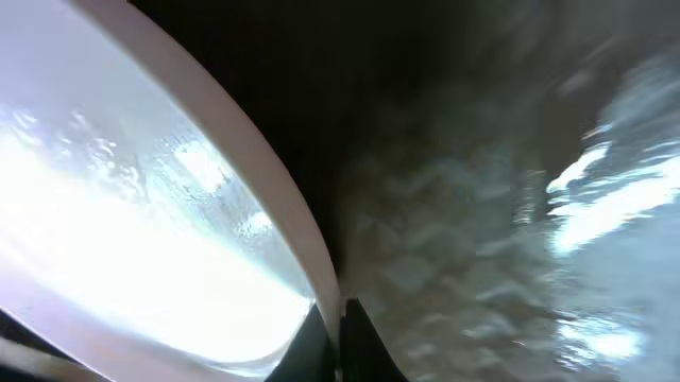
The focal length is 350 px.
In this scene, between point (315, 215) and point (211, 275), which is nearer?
point (315, 215)

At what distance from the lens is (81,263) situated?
0.148 m

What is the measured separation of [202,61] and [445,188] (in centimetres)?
6.3

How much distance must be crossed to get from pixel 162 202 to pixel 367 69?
77 mm

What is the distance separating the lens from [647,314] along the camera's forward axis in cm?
8.0

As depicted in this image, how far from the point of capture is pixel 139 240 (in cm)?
12.3

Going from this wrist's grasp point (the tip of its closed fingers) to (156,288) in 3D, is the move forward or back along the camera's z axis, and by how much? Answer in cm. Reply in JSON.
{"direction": "forward", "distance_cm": 4.5}

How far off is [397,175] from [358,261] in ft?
0.105

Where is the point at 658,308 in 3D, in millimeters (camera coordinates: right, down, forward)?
(74, 27, 79)

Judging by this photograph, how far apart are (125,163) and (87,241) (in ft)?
0.186

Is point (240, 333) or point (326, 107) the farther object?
point (240, 333)

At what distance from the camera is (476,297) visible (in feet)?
0.309

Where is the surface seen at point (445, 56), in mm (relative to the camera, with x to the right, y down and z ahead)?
(20, -25, 63)

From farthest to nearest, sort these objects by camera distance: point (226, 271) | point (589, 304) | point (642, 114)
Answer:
point (226, 271)
point (589, 304)
point (642, 114)

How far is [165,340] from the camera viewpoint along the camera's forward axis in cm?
16.7

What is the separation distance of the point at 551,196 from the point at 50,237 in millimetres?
181

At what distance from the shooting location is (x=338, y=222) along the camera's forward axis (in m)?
0.094

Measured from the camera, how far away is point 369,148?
79 mm

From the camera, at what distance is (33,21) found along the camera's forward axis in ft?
0.284

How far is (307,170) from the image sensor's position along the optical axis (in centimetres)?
8.8

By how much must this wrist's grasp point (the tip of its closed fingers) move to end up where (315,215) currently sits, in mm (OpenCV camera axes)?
(-6, -28, 1)

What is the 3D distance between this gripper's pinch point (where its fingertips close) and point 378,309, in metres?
0.020

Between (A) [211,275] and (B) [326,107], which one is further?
(A) [211,275]

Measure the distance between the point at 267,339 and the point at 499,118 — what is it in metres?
0.108

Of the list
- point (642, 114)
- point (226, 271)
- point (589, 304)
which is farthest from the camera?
point (226, 271)

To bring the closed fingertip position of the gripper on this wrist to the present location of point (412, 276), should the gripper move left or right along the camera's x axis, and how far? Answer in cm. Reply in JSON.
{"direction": "right", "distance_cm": 2.2}

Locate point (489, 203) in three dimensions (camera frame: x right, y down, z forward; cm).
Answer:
(3.4, 0.3, 7.7)
